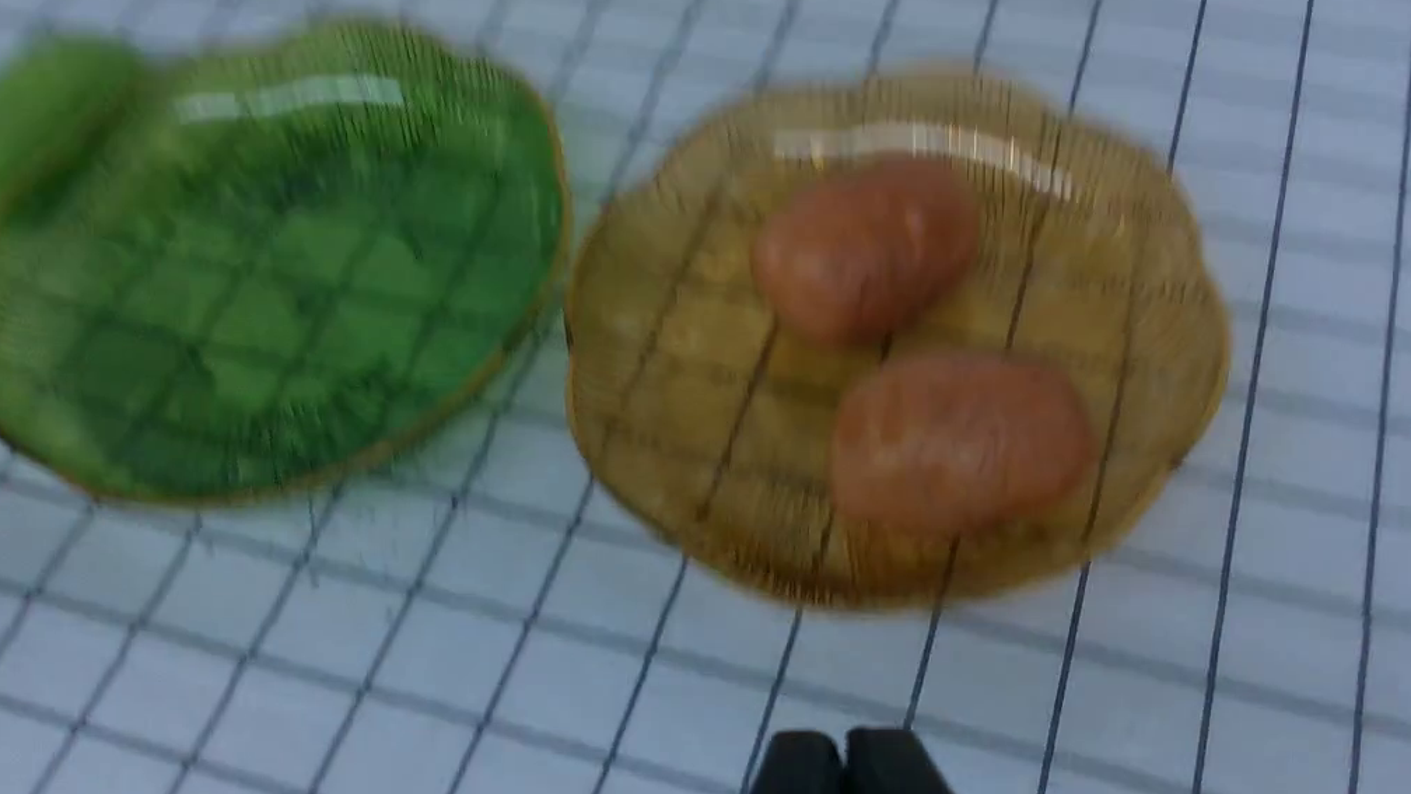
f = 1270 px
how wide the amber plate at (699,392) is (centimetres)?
25.3 centimetres

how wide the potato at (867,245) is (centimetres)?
6.4 centimetres

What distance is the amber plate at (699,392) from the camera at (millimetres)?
523 millimetres

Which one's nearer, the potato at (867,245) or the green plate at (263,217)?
The potato

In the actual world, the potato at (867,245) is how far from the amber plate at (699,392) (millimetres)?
94 millimetres

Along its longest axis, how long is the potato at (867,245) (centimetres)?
9.2 centimetres

